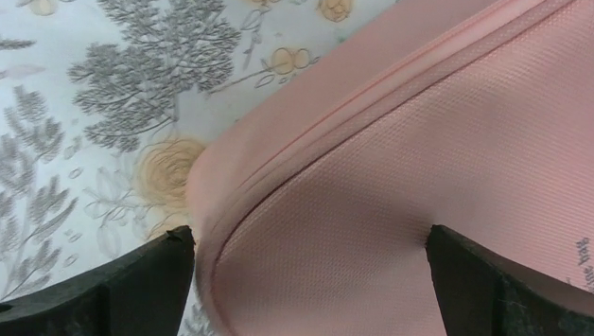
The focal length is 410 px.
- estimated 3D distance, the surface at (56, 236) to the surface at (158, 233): 4.7 cm.
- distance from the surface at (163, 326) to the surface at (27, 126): 11.9 cm.
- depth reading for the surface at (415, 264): 14.5 cm.
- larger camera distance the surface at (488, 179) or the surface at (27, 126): The surface at (27, 126).
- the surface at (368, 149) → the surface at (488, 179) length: 5.1 cm.
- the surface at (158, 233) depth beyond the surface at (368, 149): 9.2 cm.
